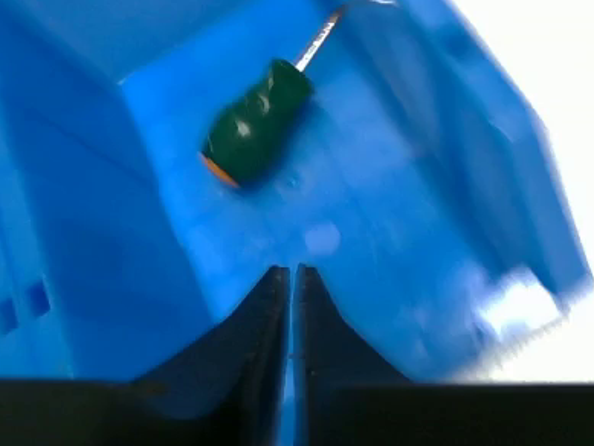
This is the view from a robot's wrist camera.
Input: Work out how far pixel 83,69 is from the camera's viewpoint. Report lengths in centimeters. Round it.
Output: ~30 cm
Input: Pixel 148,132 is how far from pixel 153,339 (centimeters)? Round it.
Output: ~14 cm
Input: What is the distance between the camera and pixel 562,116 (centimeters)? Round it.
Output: ~25 cm
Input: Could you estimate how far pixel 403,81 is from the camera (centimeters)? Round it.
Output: ~23 cm
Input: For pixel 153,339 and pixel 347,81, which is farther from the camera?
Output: pixel 347,81
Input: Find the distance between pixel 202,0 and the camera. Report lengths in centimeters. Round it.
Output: ~31 cm
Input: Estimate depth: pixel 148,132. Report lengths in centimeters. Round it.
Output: ~31 cm
